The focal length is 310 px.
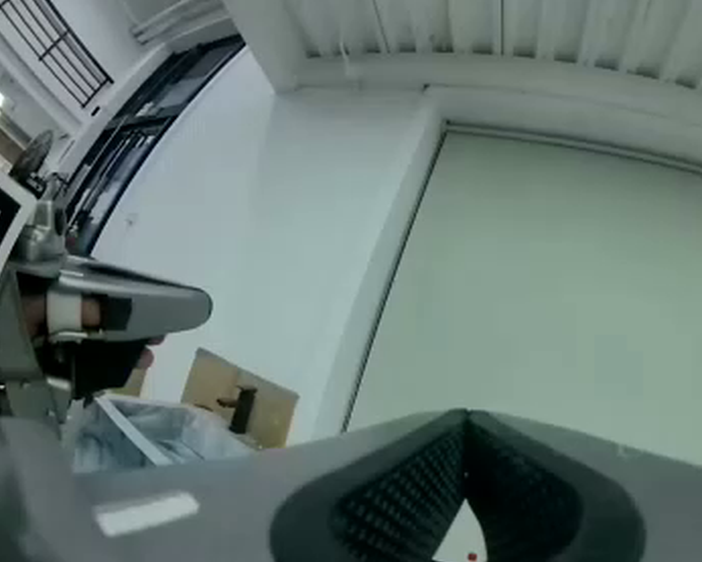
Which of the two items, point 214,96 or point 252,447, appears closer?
point 252,447

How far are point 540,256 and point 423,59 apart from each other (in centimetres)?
136.5

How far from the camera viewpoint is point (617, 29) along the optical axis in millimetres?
837

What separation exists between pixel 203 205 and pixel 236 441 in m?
1.388

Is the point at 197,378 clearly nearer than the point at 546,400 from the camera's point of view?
No

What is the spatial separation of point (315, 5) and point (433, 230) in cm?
161.6

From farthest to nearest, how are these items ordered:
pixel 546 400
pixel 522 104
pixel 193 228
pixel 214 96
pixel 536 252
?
pixel 214 96
pixel 193 228
pixel 522 104
pixel 536 252
pixel 546 400

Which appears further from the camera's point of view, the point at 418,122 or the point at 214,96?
the point at 214,96

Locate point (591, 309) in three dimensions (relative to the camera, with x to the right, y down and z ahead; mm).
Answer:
(948, 132, 970)

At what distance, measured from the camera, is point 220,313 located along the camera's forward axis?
58.52 inches

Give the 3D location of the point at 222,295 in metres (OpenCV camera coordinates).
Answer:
(-0.616, 0.069, 1.526)

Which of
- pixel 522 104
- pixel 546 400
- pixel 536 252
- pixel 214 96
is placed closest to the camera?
pixel 546 400

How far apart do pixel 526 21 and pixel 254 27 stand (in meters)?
1.650

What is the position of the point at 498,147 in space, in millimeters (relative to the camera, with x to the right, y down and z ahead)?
(769, -755, 1456)

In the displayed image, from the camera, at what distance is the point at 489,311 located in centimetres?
116.1

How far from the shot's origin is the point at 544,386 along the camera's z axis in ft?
3.156

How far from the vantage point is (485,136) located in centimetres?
151.4

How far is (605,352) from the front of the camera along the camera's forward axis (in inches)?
35.03

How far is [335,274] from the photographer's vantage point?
1293 mm

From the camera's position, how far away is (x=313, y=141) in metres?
1.745

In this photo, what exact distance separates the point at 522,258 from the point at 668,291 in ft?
2.269

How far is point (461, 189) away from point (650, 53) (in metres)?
1.316

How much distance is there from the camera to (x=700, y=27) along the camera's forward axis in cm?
51.4
